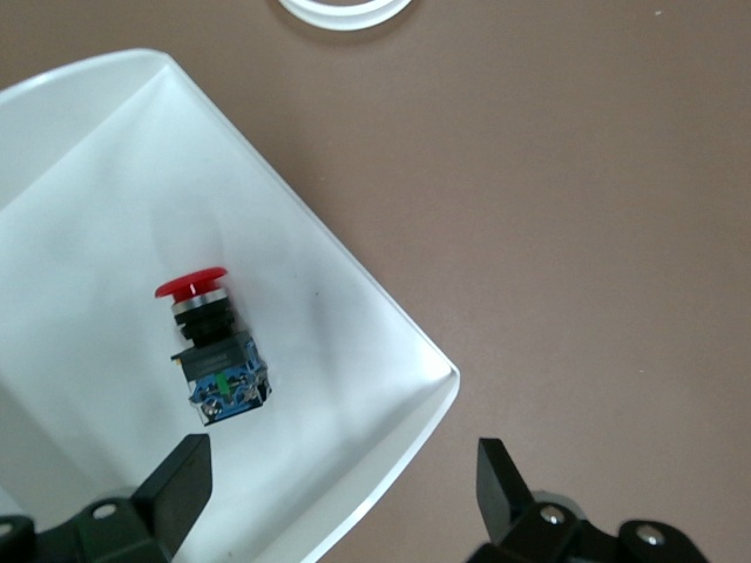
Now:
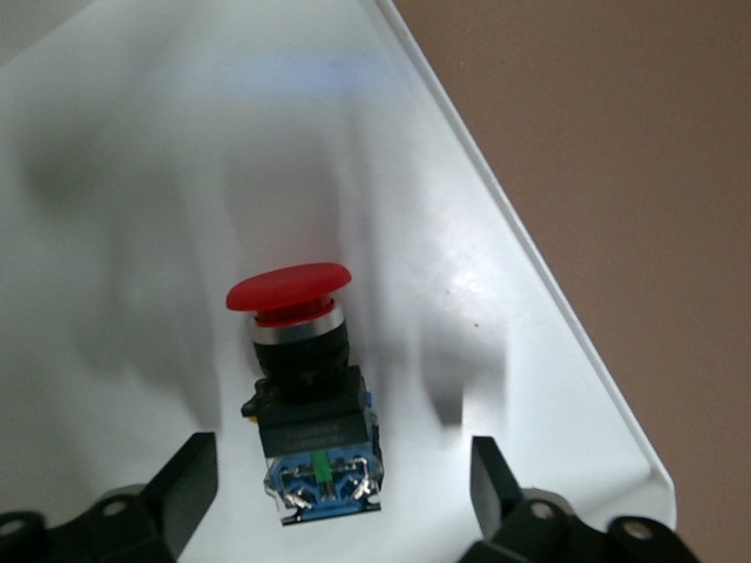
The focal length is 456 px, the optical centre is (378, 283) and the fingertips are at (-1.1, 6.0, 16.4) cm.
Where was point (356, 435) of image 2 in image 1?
[237, 359]
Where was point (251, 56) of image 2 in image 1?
[159, 164]
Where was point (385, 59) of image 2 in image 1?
[234, 152]
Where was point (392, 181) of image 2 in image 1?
[250, 216]
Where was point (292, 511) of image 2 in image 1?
[208, 418]
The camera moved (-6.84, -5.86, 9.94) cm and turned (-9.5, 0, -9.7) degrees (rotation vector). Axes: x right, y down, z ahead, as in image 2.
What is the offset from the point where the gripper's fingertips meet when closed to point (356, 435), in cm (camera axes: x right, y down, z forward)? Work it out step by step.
Same point in image 1: (237, 359)
Lens distortion: small
Without the rotation = (237, 359) rotated by (9.5, 0, 9.7) degrees = (234, 259)
Parallax in y = 259 - 435 = -176 px
Pixels from centre = 259 - 283 = -24 px
Depth = (focal length × move down - pixels from centre × move ahead) / parallax = (456 × (-5.86) - (-24) × 9.94) / (-176) = (-2672.16 - (-238.56)) / (-176) = -2433.6 / (-176) = 13.8 cm
Right of the camera = (x - centre x) × depth / focal length = (356 - 378) × 13.8 / 456 = -0.7 cm
Down from the camera = (y - centre y) × depth / focal length = (435 - 283) × 13.8 / 456 = 4.6 cm
From the fingertips = (right, down, depth) - fingertips = (-0.7, 4.6, 13.8) - (-1.1, 6.0, 16.4) = (0.4, -1.4, -2.6) cm
Is that point where the fingertips would close? maybe
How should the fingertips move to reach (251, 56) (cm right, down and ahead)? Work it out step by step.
Same point in image 1: (159, 164)
Lens distortion: small
Without the rotation = (159, 164) rotated by (9.5, 0, 9.7) degrees = (176, 40)
Parallax in x = 176 - 251 = -75 px
Pixels from centre = 176 - 378 = -202 px
Depth = (focal length × move right - pixels from centre × move ahead) / parallax = (456 × (-6.84) - (-202) × 9.94) / (-75) = (-3119.04 - (-2007.88)) / (-75) = -1111.16 / (-75) = 14.8 cm
Right of the camera = (x - centre x) × depth / focal length = (251 - 378) × 14.8 / 456 = -4.1 cm
Down from the camera = (y - centre y) × depth / focal length = (56 - 283) × 14.8 / 456 = -7.4 cm
From the fingertips = (right, down, depth) - fingertips = (-4.1, -7.4, 14.8) - (-1.1, 6.0, 16.4) = (-3.0, -13.4, -1.6) cm
Is that point where the fingertips would close? no
